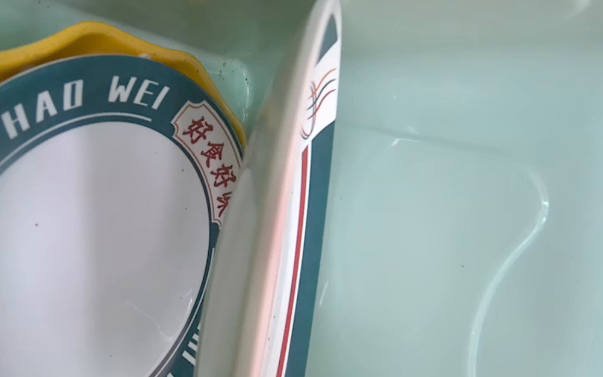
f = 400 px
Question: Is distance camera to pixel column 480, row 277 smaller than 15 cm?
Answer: No

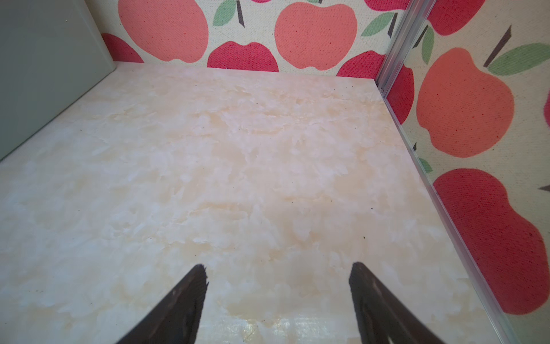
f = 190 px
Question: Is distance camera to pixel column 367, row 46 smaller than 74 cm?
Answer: Yes

